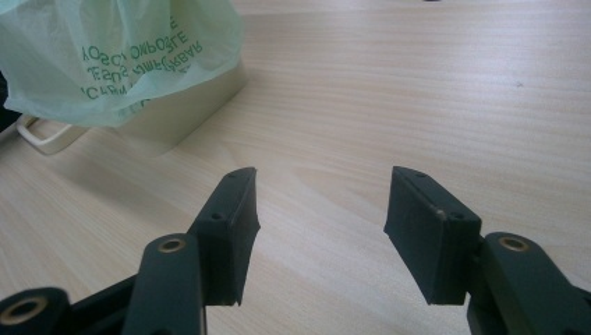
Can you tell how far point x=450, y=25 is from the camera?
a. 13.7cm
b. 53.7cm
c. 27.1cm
c. 27.1cm
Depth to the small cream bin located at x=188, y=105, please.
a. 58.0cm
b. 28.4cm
b. 28.4cm
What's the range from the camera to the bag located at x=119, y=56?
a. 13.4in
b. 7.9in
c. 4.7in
b. 7.9in
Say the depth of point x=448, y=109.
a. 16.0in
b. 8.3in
b. 8.3in
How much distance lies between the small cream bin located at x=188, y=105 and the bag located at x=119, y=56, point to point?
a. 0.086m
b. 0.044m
a. 0.086m
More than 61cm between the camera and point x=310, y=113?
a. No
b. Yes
a. No
